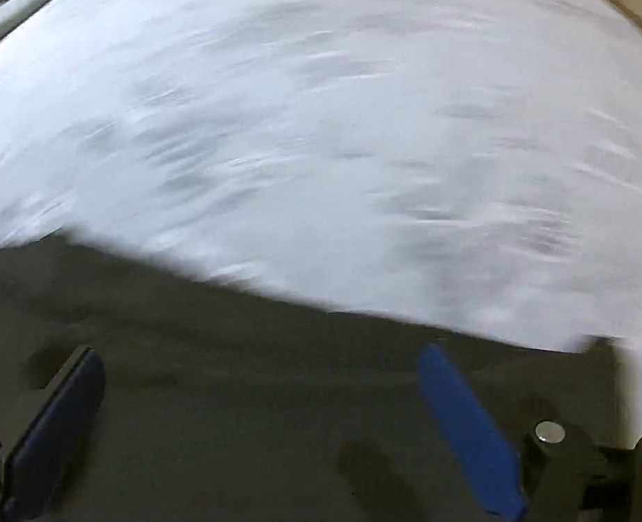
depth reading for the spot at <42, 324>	23.1 cm
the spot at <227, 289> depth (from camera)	24.4 cm
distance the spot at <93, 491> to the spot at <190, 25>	56.7 cm
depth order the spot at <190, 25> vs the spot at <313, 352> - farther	The spot at <190, 25>
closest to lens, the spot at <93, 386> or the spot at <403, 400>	The spot at <93, 386>
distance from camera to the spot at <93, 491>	17.1 cm
